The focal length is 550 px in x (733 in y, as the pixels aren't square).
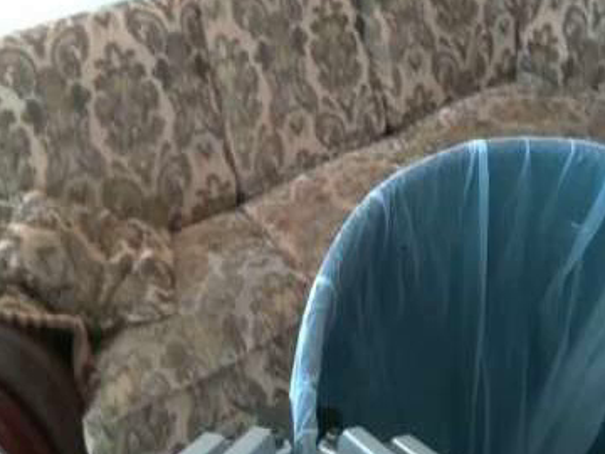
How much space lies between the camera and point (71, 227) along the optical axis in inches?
47.82

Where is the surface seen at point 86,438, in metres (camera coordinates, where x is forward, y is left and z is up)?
(1.049, 0.429, -0.313)

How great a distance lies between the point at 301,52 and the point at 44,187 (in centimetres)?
82.3

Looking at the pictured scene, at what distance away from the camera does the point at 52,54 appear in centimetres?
145.9

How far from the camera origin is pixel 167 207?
158.5 centimetres

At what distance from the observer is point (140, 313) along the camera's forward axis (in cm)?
118.9

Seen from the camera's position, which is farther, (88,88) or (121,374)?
(88,88)

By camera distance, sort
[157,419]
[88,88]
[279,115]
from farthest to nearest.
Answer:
[279,115] > [88,88] > [157,419]

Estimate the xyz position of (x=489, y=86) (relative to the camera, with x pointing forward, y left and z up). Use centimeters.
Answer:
(196.4, -65.2, 37.0)

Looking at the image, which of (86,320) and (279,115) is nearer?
(86,320)

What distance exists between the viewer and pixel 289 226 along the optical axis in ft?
4.826

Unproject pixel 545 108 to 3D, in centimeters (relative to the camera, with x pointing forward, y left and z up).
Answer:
(166.0, -71.3, 26.3)

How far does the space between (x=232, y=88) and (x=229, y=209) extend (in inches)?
10.94

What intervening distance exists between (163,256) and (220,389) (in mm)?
344

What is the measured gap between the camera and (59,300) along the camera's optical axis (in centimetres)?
112.5

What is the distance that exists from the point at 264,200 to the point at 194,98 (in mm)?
312

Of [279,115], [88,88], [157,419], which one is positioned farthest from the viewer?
[279,115]

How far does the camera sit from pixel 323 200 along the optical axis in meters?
1.516

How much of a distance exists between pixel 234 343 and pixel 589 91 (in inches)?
49.62

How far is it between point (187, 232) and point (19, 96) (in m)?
0.529

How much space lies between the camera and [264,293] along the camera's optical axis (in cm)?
119.9

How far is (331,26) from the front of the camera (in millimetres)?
1767

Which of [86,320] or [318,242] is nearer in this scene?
[86,320]
